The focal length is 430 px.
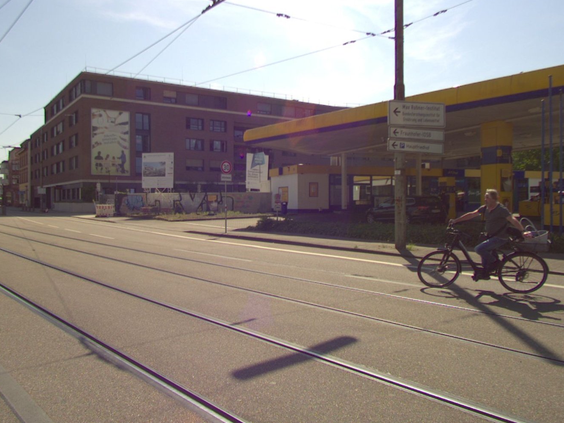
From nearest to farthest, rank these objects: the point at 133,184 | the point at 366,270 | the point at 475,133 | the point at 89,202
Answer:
the point at 366,270
the point at 475,133
the point at 89,202
the point at 133,184

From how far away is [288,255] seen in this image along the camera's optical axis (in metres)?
12.2

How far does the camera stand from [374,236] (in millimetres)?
16733

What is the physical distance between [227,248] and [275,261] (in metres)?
3.30

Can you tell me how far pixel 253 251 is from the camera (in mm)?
13210

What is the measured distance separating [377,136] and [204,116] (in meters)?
41.1

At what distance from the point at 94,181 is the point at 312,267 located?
161 ft

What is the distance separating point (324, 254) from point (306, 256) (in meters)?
0.66

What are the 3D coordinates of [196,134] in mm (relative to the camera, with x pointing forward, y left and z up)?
(60110, 12328, 10768)

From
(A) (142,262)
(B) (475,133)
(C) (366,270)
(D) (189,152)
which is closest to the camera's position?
(C) (366,270)

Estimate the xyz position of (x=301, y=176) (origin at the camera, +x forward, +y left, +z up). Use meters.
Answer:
(31.73, -1.37, 2.49)

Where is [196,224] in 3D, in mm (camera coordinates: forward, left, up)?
(28593, 5805, -852)

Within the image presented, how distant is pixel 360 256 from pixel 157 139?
1947 inches

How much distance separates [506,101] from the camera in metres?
15.8

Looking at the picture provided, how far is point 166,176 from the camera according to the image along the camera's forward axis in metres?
36.1

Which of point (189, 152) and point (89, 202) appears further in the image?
point (189, 152)

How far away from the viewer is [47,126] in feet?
221

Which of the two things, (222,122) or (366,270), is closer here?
(366,270)

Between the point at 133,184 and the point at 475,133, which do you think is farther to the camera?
the point at 133,184

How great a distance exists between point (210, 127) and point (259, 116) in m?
9.15

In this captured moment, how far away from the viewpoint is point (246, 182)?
49.3m

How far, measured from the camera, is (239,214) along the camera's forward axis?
32903 millimetres

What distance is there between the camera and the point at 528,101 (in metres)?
16.6
